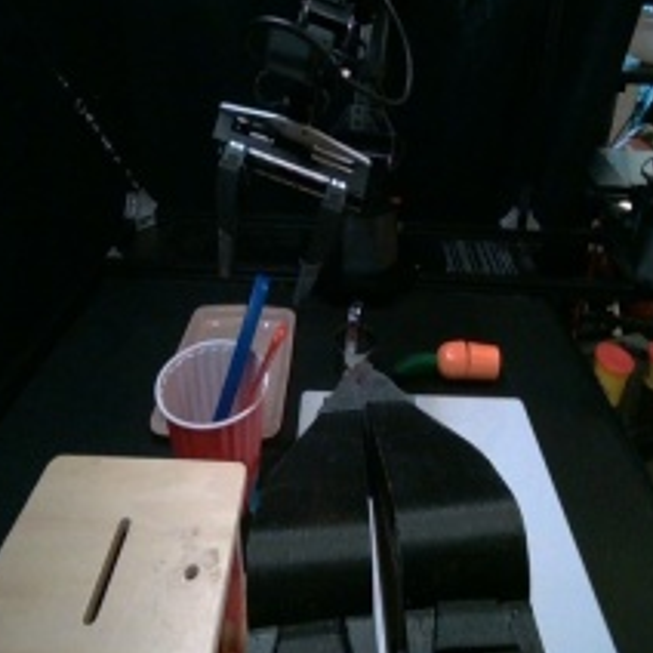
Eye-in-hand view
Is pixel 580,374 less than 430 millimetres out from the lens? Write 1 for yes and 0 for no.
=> 0
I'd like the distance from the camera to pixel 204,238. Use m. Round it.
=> The range from the camera to pixel 204,238 is 0.84 metres.
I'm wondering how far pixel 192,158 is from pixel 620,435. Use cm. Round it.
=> As the crow flies, pixel 620,435 to pixel 192,158 is 76 centimetres.
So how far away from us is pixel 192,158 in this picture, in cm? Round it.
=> From the viewpoint of this photo, pixel 192,158 is 90 centimetres away.
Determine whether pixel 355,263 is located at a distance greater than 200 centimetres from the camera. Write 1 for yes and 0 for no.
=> 0
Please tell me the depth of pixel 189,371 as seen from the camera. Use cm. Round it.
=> Seen from the camera, pixel 189,371 lies at a depth of 46 centimetres.
